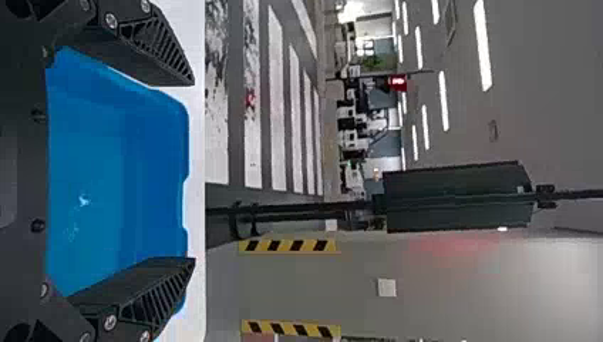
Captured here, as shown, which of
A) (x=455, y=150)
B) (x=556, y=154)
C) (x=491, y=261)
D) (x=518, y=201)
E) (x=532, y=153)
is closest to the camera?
(x=518, y=201)

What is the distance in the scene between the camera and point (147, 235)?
473mm

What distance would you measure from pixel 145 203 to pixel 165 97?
0.544ft

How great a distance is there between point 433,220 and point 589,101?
73.96 inches

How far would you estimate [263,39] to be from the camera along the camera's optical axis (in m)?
3.539

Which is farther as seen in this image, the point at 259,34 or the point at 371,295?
the point at 259,34

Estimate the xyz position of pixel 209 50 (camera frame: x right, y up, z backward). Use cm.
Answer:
(-71.9, 89.2, -230.4)

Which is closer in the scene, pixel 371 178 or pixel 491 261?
pixel 491 261

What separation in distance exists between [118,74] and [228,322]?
230.3 centimetres

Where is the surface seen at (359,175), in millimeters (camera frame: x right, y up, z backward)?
(1324, -155, -7677)

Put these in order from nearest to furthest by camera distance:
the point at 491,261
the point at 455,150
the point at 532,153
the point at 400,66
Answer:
the point at 491,261 → the point at 532,153 → the point at 455,150 → the point at 400,66

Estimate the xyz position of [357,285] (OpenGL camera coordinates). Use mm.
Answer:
(389, -867, -2306)

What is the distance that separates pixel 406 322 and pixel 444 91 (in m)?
4.355

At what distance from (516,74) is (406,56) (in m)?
4.423

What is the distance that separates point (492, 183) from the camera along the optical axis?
1525mm

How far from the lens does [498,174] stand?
1537mm

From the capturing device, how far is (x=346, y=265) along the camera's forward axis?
2.344 meters

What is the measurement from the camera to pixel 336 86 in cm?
759.9

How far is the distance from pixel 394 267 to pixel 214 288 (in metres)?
1.300

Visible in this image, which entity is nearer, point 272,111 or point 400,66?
point 272,111

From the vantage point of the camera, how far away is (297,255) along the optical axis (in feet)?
8.028

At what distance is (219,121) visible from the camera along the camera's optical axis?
238.2 centimetres

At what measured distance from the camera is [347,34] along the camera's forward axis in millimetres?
7789
